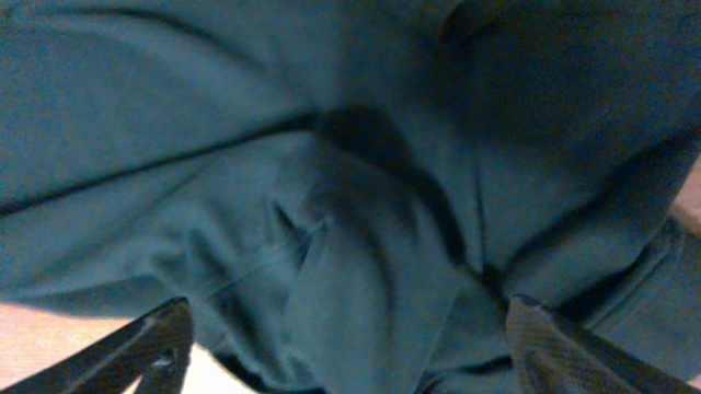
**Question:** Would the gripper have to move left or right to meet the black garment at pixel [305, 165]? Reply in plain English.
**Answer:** Left, no doubt.

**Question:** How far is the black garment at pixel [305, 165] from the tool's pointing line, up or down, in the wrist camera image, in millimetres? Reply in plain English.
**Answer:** Roughly 2 mm up.

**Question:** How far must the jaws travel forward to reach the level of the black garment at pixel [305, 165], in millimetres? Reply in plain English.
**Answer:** Approx. 121 mm.

